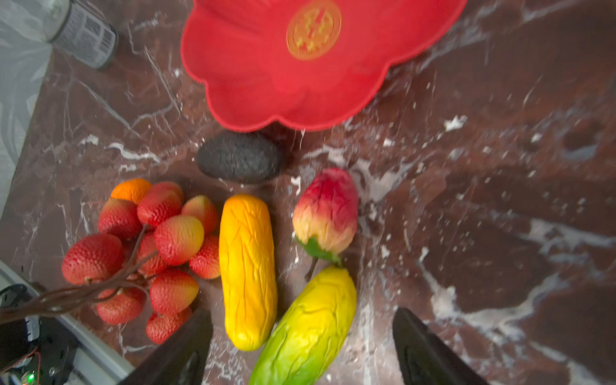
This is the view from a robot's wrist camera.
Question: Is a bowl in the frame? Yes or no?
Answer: yes

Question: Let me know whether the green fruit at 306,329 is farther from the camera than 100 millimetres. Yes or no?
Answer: yes

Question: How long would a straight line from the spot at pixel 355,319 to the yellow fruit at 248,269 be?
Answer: 97 millimetres

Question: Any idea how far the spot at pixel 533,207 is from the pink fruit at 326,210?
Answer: 144 millimetres

